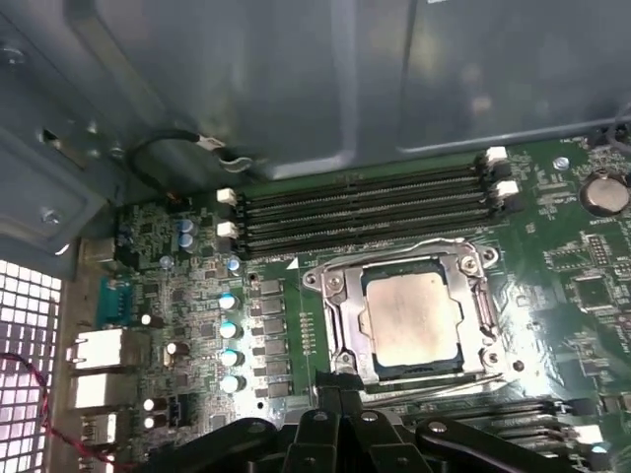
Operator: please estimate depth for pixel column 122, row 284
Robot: 9 inches
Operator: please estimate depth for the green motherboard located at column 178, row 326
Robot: 8 inches
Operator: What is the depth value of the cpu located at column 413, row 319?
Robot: 8 inches
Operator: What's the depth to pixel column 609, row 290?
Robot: 8 inches
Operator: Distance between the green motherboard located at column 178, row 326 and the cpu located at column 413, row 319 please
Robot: 5 inches
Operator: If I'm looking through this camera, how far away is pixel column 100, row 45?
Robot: 6 inches
